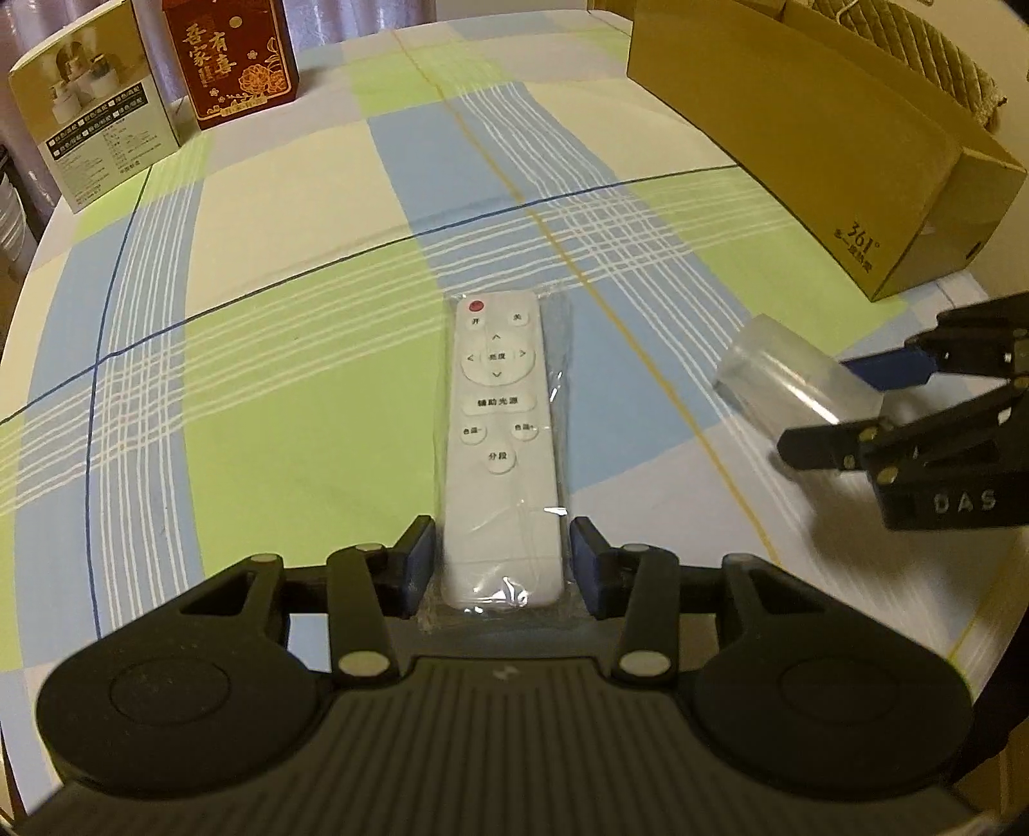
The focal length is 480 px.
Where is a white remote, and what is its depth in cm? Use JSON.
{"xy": [501, 523], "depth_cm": 15.1}
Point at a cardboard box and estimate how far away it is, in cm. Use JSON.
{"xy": [880, 164], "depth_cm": 19.2}
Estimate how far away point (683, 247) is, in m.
0.259
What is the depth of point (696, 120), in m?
0.336
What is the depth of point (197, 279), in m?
0.245
